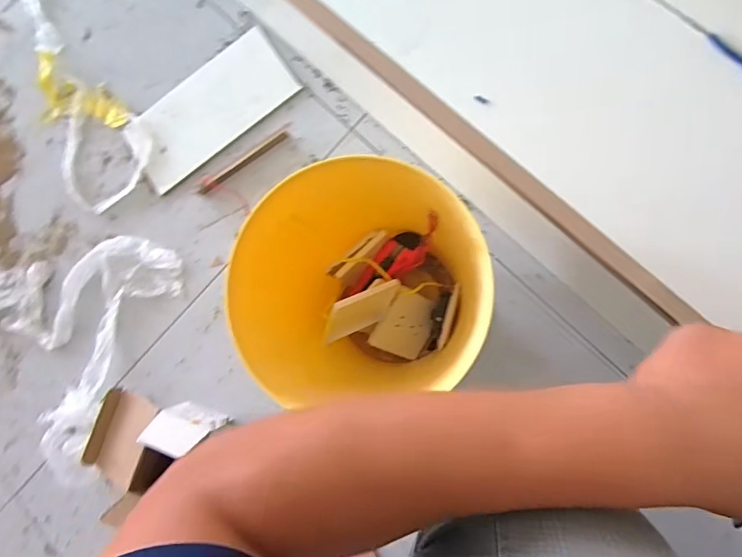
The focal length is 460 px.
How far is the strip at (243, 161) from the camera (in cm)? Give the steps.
Endpoints: (197, 192), (287, 132)
Real size ≈ 17.2 cm
Size in the image = sqrt((287 - 197)^2 + (192 - 132)^2) = 108 px
Distance from the camera = focal length * real size / size in the image = 460 * 17.2 / 108 = 73.3 cm
